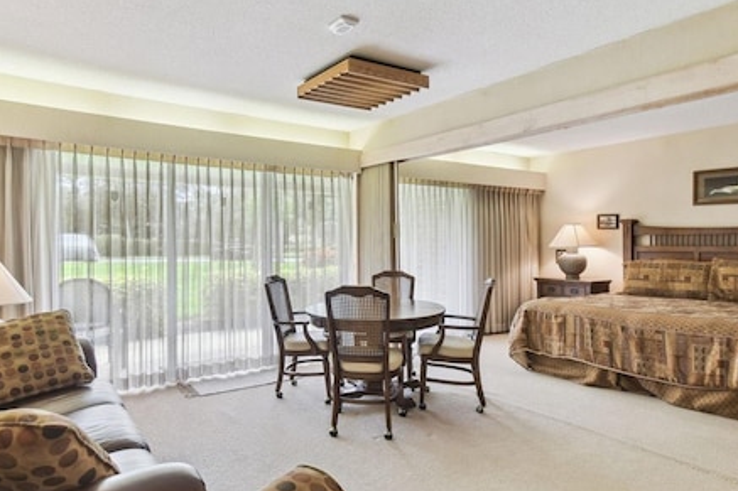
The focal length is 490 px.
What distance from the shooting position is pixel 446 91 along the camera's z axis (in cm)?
419

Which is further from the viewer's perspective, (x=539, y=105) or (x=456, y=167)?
(x=456, y=167)

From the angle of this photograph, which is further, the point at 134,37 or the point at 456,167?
the point at 456,167

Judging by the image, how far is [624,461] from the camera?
2866 mm

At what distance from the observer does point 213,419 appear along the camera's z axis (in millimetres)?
3466

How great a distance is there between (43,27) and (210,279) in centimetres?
240

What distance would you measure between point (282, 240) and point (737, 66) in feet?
12.4

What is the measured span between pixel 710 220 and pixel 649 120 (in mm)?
1376

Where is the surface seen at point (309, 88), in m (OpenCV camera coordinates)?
(-0.45, -1.19, 3.71)

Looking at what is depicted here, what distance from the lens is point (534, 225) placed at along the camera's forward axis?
7261 mm

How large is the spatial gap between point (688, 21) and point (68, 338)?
3911mm

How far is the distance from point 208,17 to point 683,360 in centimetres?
409

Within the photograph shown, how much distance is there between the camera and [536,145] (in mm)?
6530

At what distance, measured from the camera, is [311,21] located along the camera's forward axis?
2.84 metres

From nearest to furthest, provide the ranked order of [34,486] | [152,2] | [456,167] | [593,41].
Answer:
1. [34,486]
2. [152,2]
3. [593,41]
4. [456,167]

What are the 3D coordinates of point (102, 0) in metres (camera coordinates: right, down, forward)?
(-1.42, -1.30, 2.55)

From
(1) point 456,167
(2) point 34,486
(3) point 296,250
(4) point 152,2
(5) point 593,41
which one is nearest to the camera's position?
(2) point 34,486

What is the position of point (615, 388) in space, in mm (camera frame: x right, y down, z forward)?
(2100, 1226, 4280)

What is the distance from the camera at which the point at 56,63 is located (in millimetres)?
3422

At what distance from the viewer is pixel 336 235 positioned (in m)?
5.40

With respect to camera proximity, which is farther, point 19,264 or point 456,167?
point 456,167

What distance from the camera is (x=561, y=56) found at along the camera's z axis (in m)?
3.44

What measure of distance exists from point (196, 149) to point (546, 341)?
3711mm
